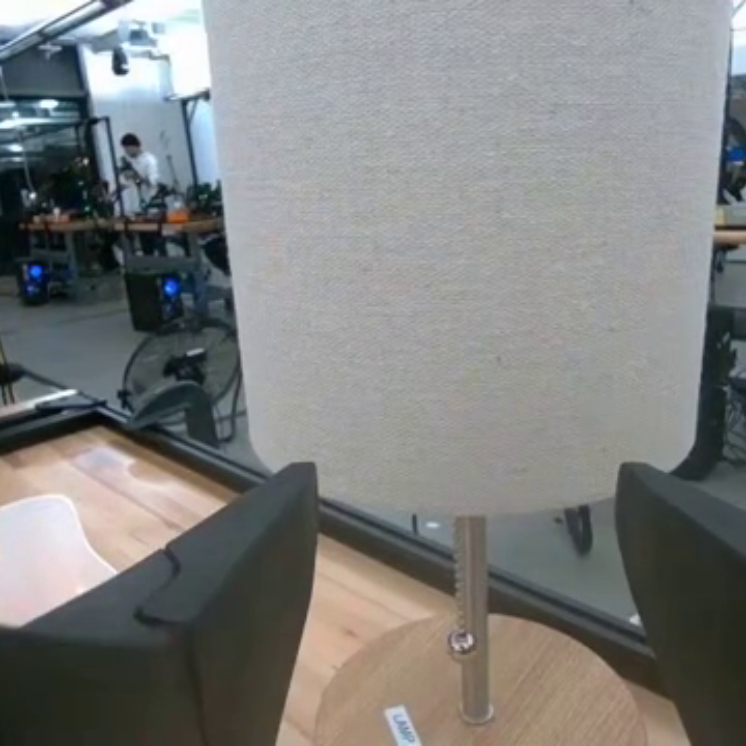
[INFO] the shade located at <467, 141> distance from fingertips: 0.100 m.
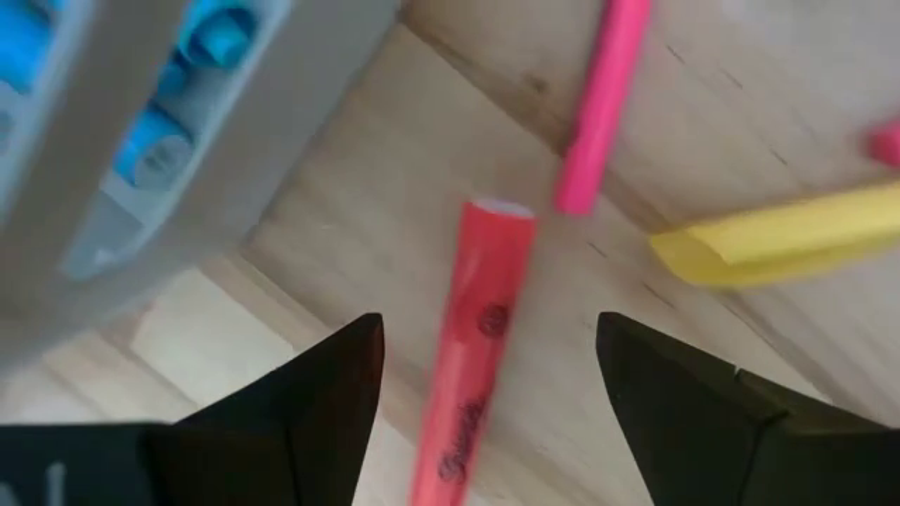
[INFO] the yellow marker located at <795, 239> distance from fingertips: 0.070 m.
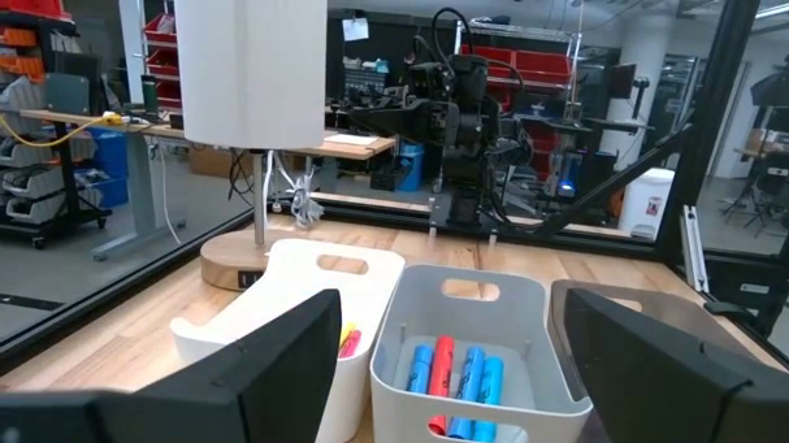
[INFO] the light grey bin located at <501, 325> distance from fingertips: 0.332 m.
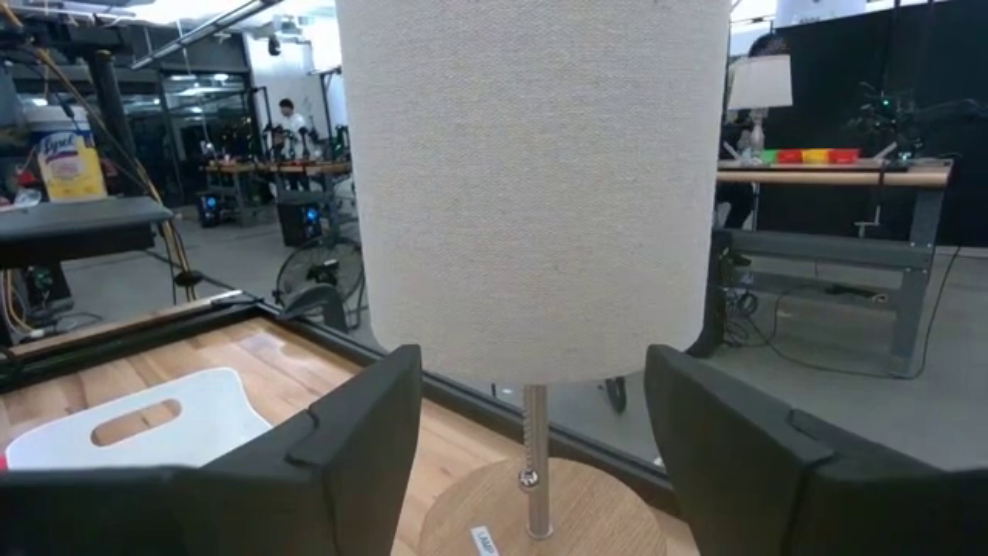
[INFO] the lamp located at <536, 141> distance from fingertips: 0.094 m.
